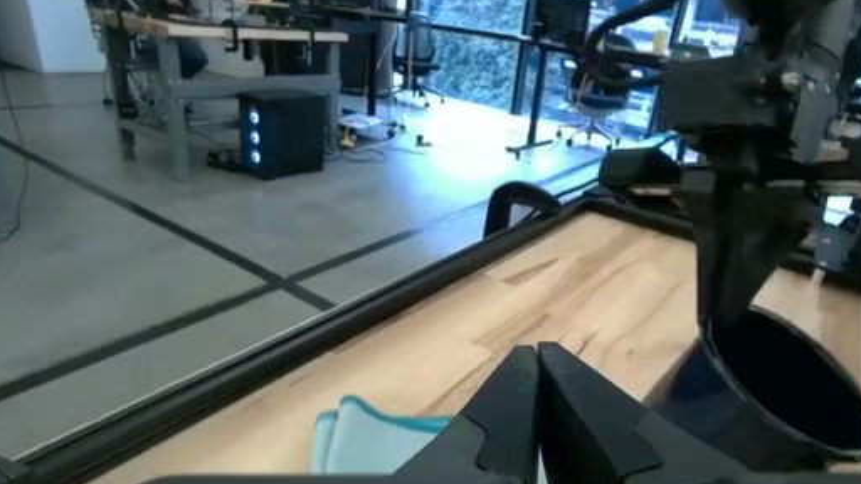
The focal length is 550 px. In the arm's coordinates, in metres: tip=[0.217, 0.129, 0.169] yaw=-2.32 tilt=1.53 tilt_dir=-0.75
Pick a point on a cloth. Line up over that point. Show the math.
Cloth: at (367, 441)
Going straight down, the gripper lands: below the image
Gap right in the image ≈ -0.058 m
Gap up in the image ≈ 0.162 m
Image right, in the arm's axes = (cos(yaw), sin(yaw)) = (cos(-2.32), sin(-2.32)) = (-0.681, -0.732)
Image up, in the arm's axes = (-sin(yaw), cos(yaw)) = (0.732, -0.681)
Move = gap right * image right + gap up * image up = -0.058 * (-0.681, -0.732) + 0.162 * (0.732, -0.681) = (0.158, -0.068) m
Goal = tip + move = (0.217, 0.129) + (0.158, -0.068) = (0.375, 0.061) m
Length of the move = sqrt(0.158^2 + (-0.068)^2) = 0.172 m
Lined up before moving (within 0.02 m)? 0.172 >= 0.02, so no
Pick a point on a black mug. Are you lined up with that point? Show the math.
Black mug: at (737, 385)
Going straight down, the gripper lands: below the image
Gap right in the image ≈ 0.122 m
Gap up in the image ≈ 0.127 m
Image right, in the arm's axes = (cos(yaw), sin(yaw)) = (cos(-2.32), sin(-2.32)) = (-0.681, -0.732)
Image up, in the arm's axes = (-sin(yaw), cos(yaw)) = (0.732, -0.681)
Move = gap right * image right + gap up * image up = 0.122 * (-0.681, -0.732) + 0.127 * (0.732, -0.681) = (0.010, -0.176) m
Goal = tip + move = (0.217, 0.129) + (0.010, -0.176) = (0.227, -0.047) m
Length of the move = sqrt(0.010^2 + (-0.176)^2) = 0.176 m
Lined up (within 0.02 m)? 0.176 >= 0.02, so no
